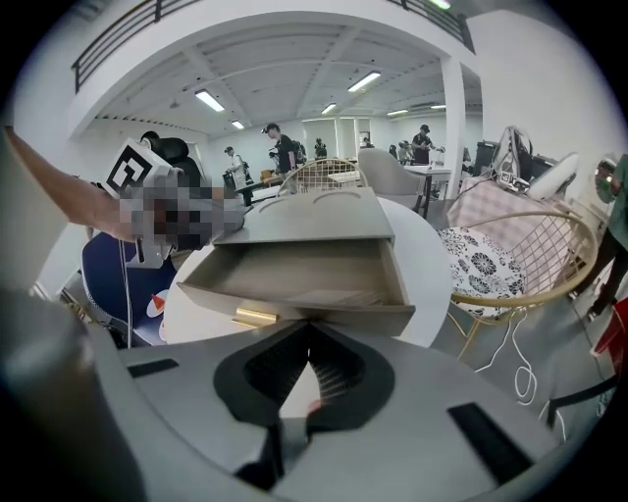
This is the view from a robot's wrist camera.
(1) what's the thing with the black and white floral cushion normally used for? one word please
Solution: sitting
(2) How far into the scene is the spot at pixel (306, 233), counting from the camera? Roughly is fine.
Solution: about 162 mm
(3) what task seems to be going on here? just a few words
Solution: opening or closing a drawer
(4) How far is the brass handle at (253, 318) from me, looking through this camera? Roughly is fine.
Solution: about 114 mm
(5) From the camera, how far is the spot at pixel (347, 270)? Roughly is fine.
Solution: about 158 mm
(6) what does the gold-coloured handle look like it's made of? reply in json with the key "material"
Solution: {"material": "metal"}
